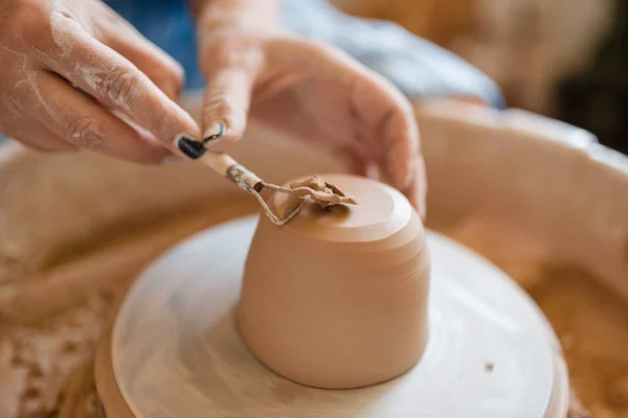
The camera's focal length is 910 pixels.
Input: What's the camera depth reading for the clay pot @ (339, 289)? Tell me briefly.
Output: The camera is 17 in from the clay pot @ (339, 289).
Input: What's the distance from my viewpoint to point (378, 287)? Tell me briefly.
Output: I'd say 17 in.
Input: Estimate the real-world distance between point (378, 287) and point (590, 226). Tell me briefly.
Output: Roughly 10 in.
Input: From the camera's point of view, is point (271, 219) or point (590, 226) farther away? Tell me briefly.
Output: Point (590, 226).
